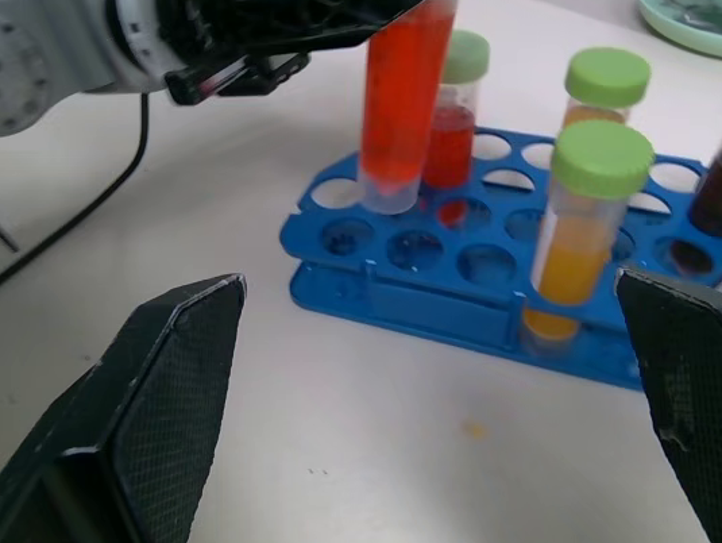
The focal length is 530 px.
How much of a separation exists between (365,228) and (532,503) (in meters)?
0.144

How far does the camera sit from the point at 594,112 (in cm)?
22.5

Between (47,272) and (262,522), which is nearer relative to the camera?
(262,522)

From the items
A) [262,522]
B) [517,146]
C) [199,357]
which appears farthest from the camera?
[517,146]

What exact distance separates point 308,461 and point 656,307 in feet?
0.578

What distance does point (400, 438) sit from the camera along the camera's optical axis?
9.13 inches

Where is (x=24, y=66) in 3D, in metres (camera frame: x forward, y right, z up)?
(0.223, -0.141, 0.086)

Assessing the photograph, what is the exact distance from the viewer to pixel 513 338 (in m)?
0.247

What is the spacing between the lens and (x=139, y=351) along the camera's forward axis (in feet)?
0.221

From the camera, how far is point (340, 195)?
30.3 cm

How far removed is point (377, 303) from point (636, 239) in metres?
0.130

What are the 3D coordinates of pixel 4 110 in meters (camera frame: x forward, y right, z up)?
(0.225, -0.150, 0.068)

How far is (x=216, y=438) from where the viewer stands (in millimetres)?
86

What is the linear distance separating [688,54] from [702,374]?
0.500m

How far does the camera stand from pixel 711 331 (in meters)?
0.070

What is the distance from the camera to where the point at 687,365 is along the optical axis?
0.076 meters

